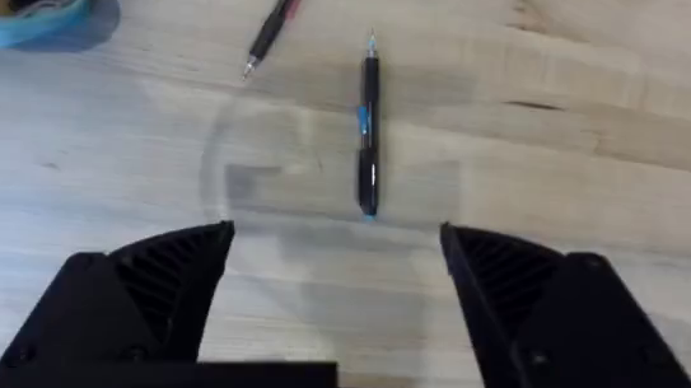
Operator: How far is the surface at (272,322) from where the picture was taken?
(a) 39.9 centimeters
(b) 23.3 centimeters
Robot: (a)
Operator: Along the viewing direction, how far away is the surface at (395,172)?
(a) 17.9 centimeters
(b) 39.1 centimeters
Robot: (b)
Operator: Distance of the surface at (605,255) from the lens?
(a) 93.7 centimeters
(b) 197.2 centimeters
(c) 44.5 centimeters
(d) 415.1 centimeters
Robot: (c)
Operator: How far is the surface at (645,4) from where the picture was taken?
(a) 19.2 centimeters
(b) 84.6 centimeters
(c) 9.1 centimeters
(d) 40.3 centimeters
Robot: (d)
